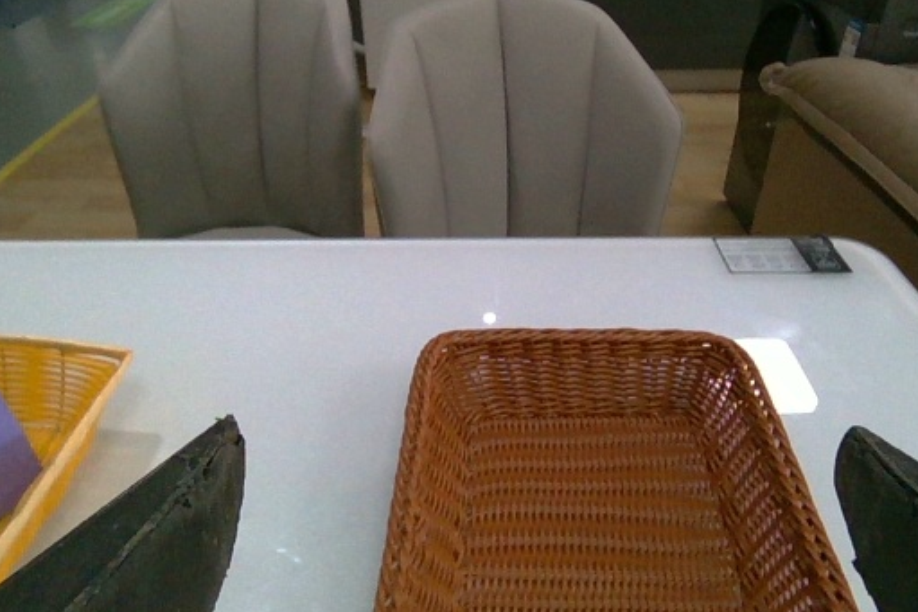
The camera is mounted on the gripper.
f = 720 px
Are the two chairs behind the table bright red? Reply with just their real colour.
Grey
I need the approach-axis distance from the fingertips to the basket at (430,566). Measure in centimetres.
19.9
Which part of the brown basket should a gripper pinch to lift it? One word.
Rim
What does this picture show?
Two dark gripper fingers are over a glossy white table with an empty brown woven basket, part of a yellow basket holding something purple, and two grey chairs behind.
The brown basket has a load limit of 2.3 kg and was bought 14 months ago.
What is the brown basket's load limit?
2.3 kg
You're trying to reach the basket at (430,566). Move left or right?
left
